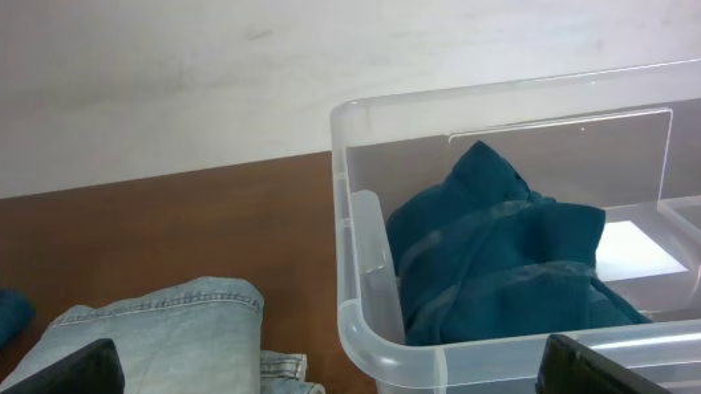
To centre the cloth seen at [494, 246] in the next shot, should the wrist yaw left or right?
right

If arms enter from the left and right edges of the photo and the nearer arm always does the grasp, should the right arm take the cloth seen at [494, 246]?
yes

